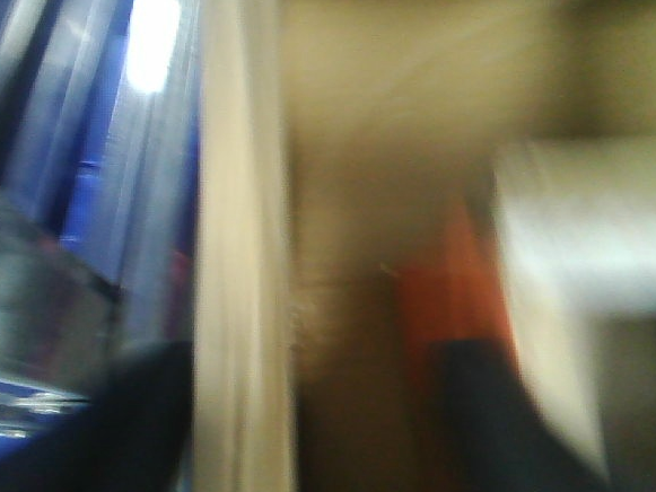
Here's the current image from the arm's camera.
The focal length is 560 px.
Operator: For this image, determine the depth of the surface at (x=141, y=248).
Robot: 34.2 cm
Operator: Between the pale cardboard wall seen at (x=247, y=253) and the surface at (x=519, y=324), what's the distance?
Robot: 10.8 cm
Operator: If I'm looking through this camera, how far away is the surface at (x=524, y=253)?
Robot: 17.9 cm
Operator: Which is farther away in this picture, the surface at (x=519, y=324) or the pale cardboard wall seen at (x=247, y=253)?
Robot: The surface at (x=519, y=324)
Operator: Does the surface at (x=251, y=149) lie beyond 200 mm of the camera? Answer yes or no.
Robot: No
